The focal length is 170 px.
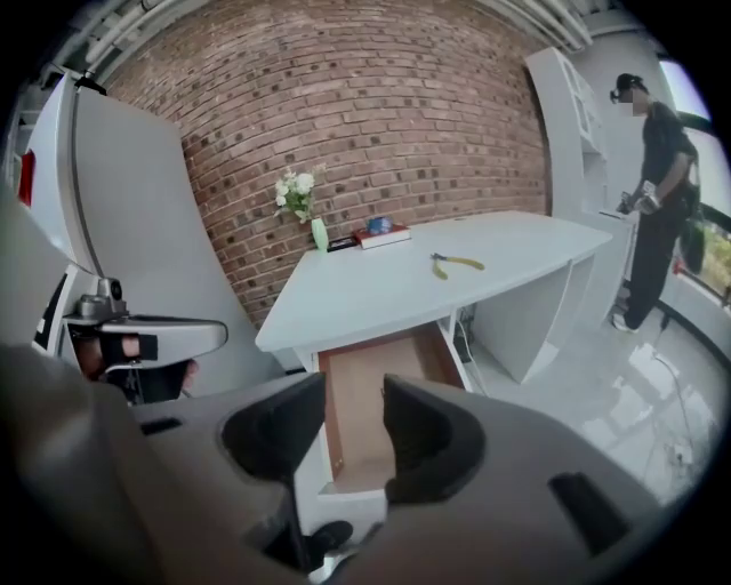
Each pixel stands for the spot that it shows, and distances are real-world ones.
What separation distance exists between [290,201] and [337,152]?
0.950 feet

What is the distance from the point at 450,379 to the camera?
330 mm

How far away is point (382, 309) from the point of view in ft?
0.79

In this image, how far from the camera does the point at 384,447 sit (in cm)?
30.2

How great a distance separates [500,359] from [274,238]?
127.3 centimetres

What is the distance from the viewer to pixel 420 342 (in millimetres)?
433

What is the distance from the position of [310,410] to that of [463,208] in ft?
3.30

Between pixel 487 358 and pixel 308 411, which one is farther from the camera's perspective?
pixel 487 358

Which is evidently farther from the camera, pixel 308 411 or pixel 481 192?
pixel 481 192

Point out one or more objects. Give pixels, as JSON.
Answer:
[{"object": "person", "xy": [657, 184]}]

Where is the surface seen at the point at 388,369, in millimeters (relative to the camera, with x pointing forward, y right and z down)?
(407, 74, 193)

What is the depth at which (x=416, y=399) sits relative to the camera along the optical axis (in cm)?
6.7

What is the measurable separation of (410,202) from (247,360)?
1023mm

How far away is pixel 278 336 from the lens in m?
0.23

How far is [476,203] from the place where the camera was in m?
0.75

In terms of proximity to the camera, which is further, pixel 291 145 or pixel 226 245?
pixel 226 245

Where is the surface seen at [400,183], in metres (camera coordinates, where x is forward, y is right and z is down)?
(0.670, 0.178, -0.476)

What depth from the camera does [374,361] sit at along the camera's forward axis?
42.5 cm
